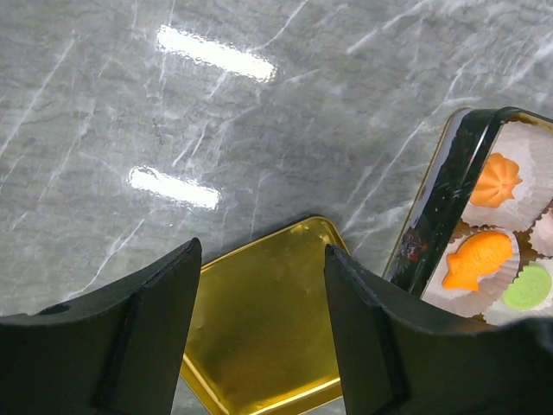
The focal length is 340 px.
- If pixels are streamed from the bottom row upward, does the orange flower cookie @ (499, 180) arrive after the gold lid @ (268, 337)? Answer in JSON.
- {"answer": "yes"}
- Suppose a gust pushed the orange flower cookie @ (499, 180) leftward in the camera's view. Would that bring it nearer to the gold lid @ (268, 337) side to side? Answer in JSON.
- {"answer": "yes"}
